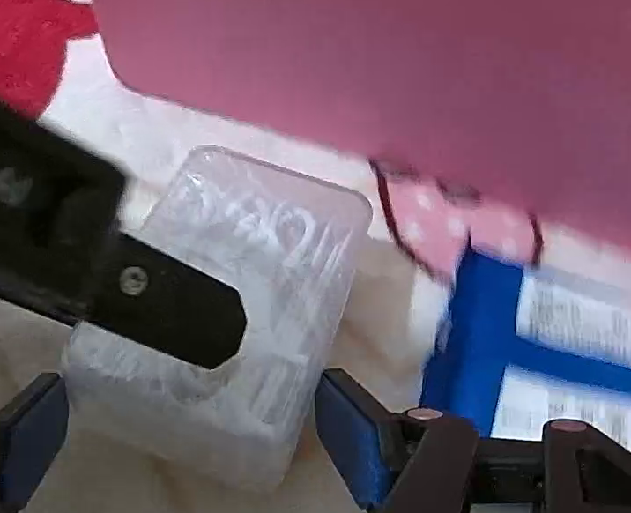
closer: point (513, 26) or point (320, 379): Point (320, 379)
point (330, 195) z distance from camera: 6.2 inches
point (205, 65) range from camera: 9.1 inches
